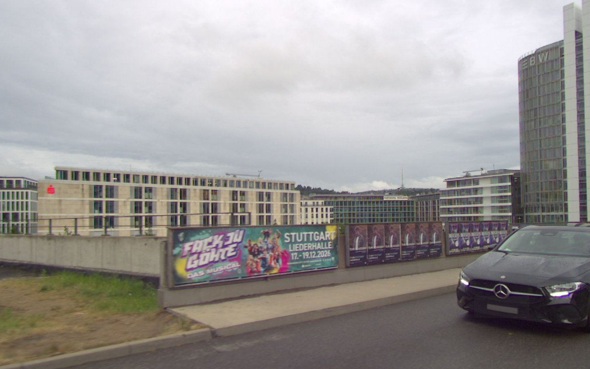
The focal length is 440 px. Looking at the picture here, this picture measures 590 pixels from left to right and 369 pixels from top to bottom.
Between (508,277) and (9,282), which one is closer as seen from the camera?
(508,277)

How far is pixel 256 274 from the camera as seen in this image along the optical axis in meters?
7.59

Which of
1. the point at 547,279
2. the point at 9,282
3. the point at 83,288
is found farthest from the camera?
the point at 9,282

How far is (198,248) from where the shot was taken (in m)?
6.82

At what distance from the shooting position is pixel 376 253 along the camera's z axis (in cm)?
965

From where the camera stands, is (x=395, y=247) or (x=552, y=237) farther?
(x=395, y=247)

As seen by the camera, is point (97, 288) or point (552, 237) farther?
point (97, 288)

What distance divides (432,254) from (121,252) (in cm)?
765

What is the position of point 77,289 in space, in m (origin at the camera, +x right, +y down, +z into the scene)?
(-4.45, 2.06, 8.75)

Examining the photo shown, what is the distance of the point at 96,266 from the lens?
10560 mm

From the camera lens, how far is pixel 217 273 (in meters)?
6.98

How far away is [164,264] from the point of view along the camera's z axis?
6.55 metres

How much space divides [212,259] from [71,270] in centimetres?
582

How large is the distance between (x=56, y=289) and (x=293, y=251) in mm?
4894

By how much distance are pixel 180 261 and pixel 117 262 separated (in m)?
4.35

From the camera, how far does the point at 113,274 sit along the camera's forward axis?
962 centimetres

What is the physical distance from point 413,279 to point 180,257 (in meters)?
5.04

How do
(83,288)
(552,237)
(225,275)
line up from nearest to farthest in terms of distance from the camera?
(225,275) < (552,237) < (83,288)

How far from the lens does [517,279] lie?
582 cm

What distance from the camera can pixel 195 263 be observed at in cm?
677

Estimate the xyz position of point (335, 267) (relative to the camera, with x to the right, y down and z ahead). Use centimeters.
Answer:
(84, 164, 890)

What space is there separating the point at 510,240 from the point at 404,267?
318 centimetres

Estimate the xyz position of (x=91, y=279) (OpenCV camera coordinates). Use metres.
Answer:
(-4.57, 2.04, 9.62)
